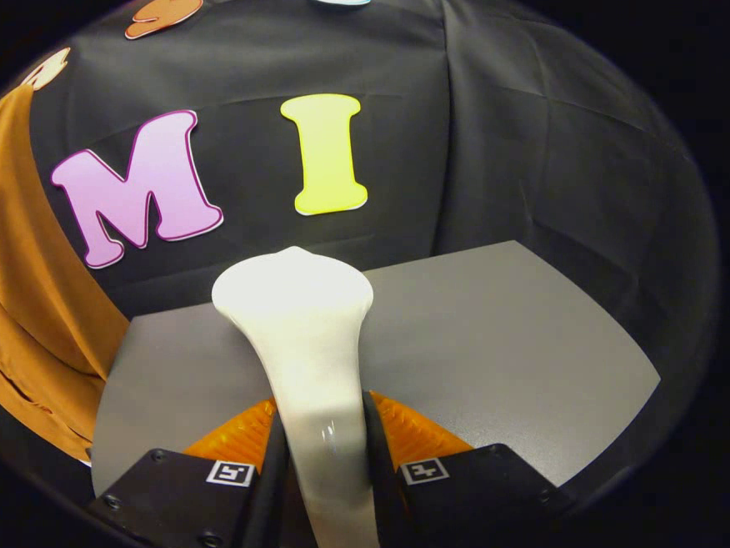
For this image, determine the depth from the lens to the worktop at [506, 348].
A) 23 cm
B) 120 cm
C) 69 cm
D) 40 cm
A

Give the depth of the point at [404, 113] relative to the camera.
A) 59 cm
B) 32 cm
A

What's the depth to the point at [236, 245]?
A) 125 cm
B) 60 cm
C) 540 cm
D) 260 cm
B

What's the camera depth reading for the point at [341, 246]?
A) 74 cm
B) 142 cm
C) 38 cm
A

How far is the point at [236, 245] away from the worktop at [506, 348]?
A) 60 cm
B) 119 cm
A

